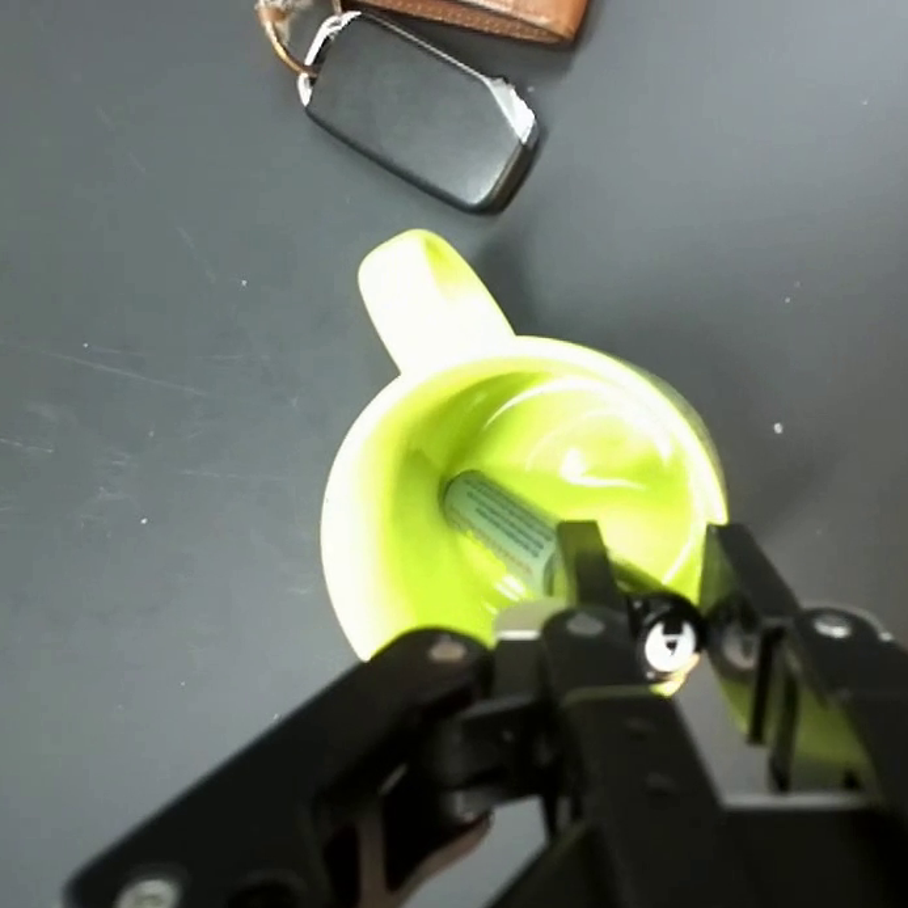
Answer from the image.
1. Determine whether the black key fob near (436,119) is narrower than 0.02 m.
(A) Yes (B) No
B
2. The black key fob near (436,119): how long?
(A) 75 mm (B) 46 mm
A
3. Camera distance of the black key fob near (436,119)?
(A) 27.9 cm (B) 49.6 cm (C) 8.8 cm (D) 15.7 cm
A
